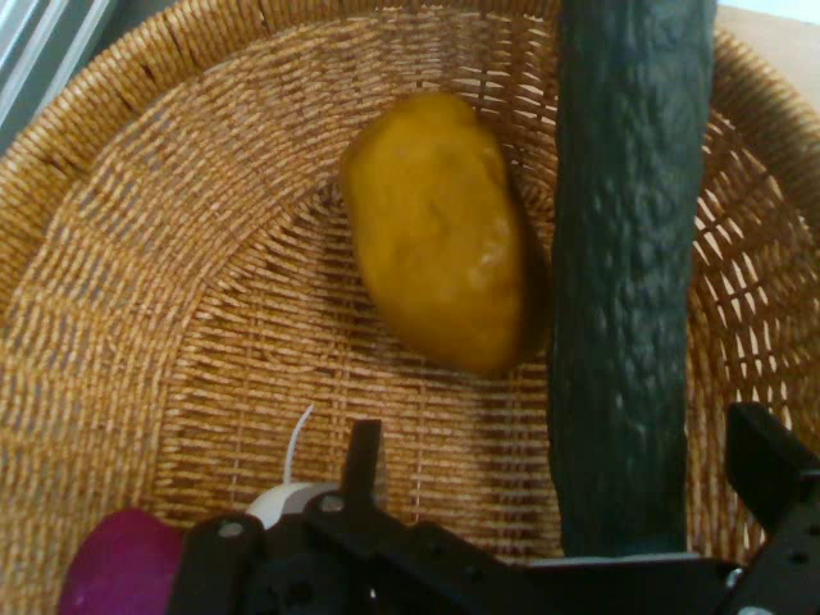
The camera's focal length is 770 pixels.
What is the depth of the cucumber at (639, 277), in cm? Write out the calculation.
Real size ≈ 3.3 cm
Edge pixels: (556, 275), (689, 279)
Size in pixels = √((689 - 556)² + (279 - 275)²) = 133 px
Depth = focal length · real size / size in pixels = 770 · 3.3 / 133 = 19.1 cm
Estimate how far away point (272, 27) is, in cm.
25.2
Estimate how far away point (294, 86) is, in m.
0.265
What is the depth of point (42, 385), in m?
0.248
